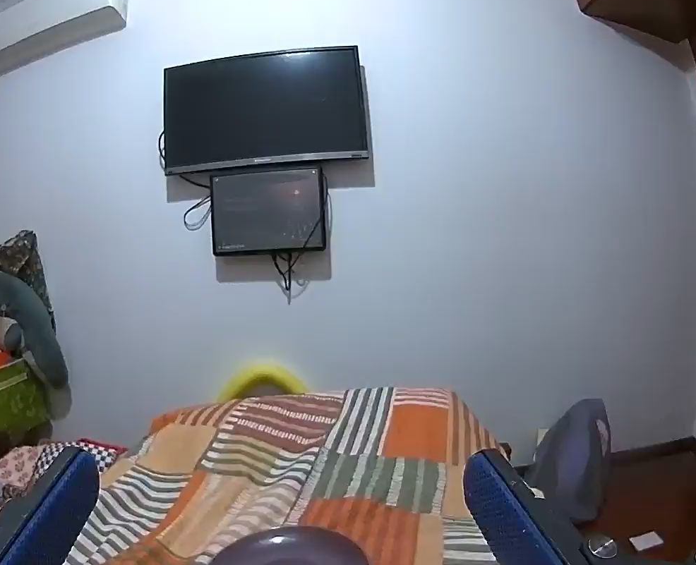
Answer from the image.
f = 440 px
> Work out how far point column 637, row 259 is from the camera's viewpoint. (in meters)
1.571
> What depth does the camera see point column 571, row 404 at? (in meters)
1.603
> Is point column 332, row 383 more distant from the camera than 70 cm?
Yes.
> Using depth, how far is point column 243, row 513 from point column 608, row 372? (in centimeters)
164.7
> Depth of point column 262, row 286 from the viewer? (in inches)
60.9
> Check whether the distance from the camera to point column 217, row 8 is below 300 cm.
Yes.
